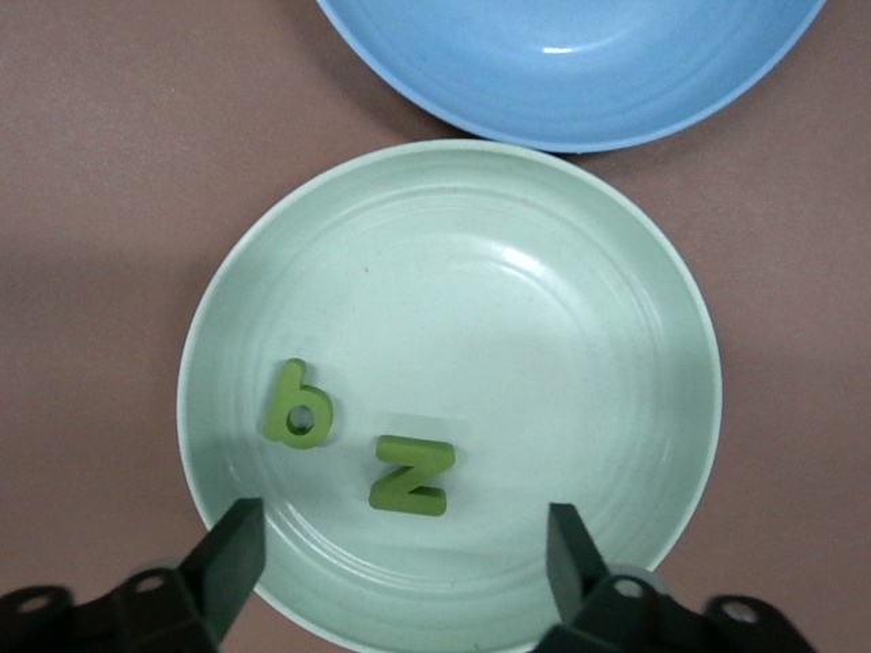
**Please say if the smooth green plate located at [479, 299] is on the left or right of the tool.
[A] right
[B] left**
A

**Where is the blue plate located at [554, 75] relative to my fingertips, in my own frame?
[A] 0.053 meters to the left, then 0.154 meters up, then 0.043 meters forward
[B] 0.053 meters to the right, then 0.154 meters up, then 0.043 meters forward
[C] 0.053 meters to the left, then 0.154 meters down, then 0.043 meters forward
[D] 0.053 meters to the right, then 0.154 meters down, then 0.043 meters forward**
B

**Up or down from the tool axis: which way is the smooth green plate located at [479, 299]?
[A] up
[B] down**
A

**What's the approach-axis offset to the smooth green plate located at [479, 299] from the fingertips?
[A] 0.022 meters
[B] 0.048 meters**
B

